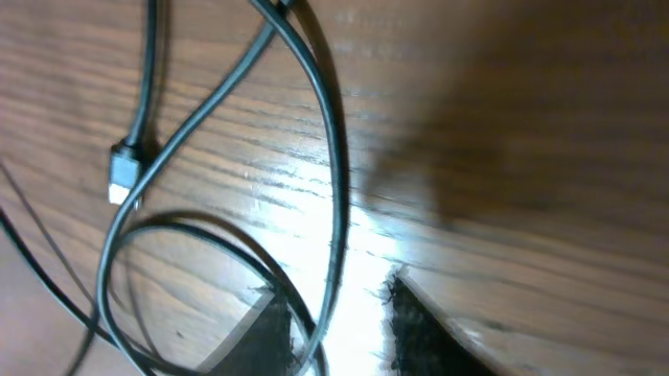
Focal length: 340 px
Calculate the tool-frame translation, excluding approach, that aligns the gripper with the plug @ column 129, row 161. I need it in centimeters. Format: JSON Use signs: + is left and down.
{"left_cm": 8.3, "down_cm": -2.3}
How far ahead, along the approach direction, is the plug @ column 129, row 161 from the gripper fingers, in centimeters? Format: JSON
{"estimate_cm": 5.8}
